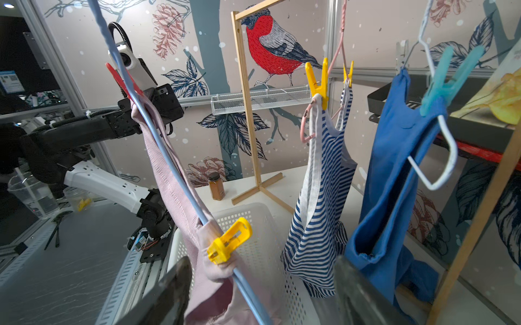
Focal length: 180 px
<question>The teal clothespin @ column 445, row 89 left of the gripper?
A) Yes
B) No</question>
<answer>B)</answer>
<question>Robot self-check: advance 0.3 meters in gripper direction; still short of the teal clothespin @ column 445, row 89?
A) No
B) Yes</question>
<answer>A)</answer>
